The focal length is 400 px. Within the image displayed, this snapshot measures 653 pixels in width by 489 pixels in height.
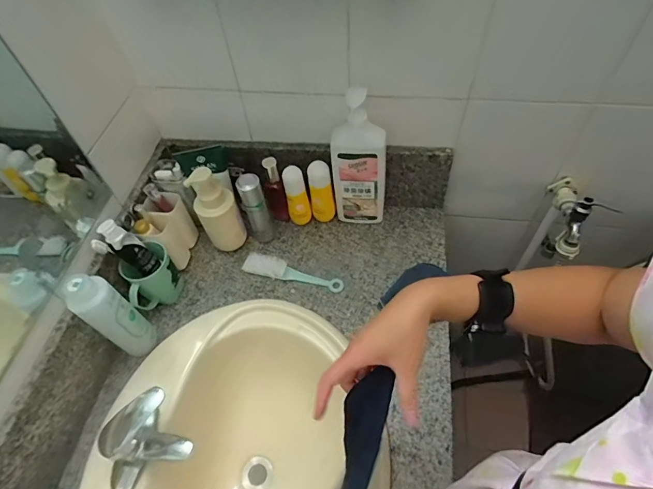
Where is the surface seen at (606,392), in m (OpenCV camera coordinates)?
(0.517, 0.274, 0.741)

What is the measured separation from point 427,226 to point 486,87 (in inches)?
11.06

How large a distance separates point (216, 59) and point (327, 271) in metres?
0.415

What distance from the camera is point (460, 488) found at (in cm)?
47.4

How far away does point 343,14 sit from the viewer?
578 mm

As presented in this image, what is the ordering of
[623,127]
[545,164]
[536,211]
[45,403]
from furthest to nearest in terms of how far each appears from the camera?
1. [536,211]
2. [545,164]
3. [623,127]
4. [45,403]

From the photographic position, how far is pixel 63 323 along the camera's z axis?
1.936 feet

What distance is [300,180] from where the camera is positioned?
2.479 ft

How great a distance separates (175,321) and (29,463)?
10.99 inches

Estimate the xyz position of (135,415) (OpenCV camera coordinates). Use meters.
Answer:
(-0.282, 0.253, 0.593)

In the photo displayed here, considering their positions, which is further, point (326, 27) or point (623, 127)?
point (623, 127)

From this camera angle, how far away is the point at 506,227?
855 millimetres

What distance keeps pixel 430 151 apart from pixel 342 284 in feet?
0.953

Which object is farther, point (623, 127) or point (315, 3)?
point (623, 127)

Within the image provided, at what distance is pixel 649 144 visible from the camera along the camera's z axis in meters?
0.684

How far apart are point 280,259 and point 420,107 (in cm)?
37.0

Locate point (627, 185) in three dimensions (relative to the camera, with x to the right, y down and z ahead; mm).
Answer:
(568, -112, 757)

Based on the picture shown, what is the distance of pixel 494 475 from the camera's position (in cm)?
45.0

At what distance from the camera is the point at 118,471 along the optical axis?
0.569m

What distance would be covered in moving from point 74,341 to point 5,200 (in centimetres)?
50.7

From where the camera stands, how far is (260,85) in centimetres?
68.8

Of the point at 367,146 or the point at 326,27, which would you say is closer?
the point at 326,27

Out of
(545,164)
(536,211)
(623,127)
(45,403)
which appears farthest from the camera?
(536,211)
